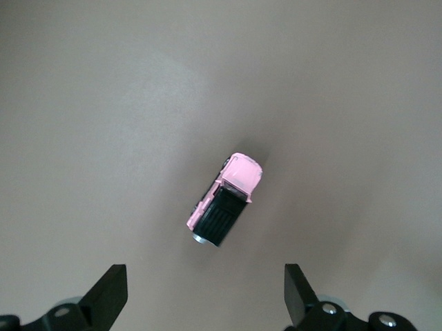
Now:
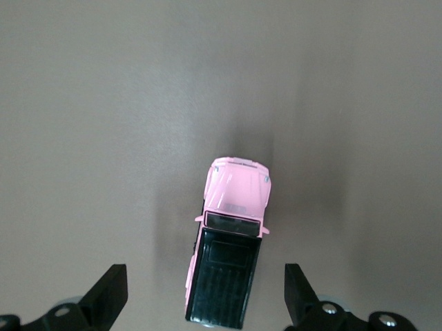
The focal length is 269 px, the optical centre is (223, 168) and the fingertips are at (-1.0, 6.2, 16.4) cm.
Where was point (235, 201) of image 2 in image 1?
[239, 179]
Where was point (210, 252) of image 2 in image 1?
[220, 200]
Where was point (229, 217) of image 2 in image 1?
[234, 186]
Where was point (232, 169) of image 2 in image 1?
[244, 162]
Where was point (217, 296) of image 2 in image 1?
[214, 224]
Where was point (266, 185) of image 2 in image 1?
[258, 177]
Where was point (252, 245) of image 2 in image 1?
[241, 204]
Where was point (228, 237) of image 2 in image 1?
[231, 195]
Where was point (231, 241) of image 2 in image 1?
[232, 198]
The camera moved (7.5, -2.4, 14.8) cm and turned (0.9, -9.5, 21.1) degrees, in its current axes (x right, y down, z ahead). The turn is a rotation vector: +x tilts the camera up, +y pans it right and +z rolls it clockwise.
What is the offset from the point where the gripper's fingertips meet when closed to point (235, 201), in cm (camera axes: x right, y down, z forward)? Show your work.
Same point in image 1: (239, 179)
Lens distortion: small
With the camera's turn undone = (239, 179) rotated by (-0.9, 9.5, -21.1) degrees = (287, 169)
Shift in x = 287 - 235 = 52 px
Pixels from centre = 287 - 223 = 64 px
Depth = (focal length × move right - pixels from centre × move ahead) / shift = (269 × 7.5 - 64 × 14.8) / 52 = (2017.5 - 947.2) / 52 = 1070.3 / 52 = 20.6 cm
Right of the camera = (x - centre x) × depth / focal length = (235 - 223) × 20.6 / 269 = 0.9 cm
Down from the camera = (y - centre y) × depth / focal length = (201 - 168) × 20.6 / 269 = 2.5 cm
From the fingertips = (right, down, depth) - fingertips = (0.9, 2.5, 20.6) - (-1.0, 6.2, 16.4) = (1.9, -3.7, 4.2) cm
Between the fingers? no
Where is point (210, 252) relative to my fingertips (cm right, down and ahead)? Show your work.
Same point in image 1: (220, 200)
Lens distortion: small
With the camera's turn undone = (220, 200) rotated by (-0.9, 9.5, -21.1) degrees = (277, 195)
Shift in x = 277 - 210 = 67 px
Pixels from centre = 277 - 223 = 54 px
Depth = (focal length × move right - pixels from centre × move ahead) / shift = (269 × 7.5 - 54 × 14.8) / 67 = (2017.5 - 799.2) / 67 = 1218.3 / 67 = 18.2 cm
Right of the camera = (x - centre x) × depth / focal length = (210 - 223) × 18.2 / 269 = -0.9 cm
Down from the camera = (y - centre y) × depth / focal length = (252 - 168) × 18.2 / 269 = 5.7 cm
From the fingertips = (right, down, depth) - fingertips = (-0.9, 5.7, 18.2) - (-1.0, 6.2, 16.4) = (0.1, -0.5, 1.8) cm
Between the fingers? no
